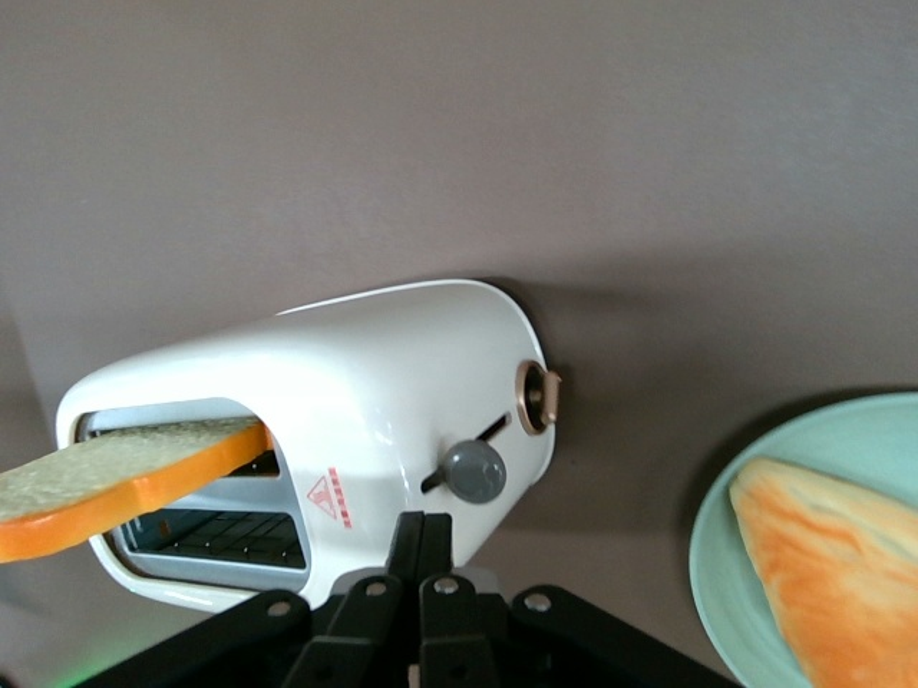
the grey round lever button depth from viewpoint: 19.5 centimeters.
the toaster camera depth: 20.3 centimeters.
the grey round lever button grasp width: 2.4 centimeters.
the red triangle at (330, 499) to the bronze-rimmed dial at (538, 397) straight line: 12.3 centimeters.
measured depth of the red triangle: 20.2 centimeters.
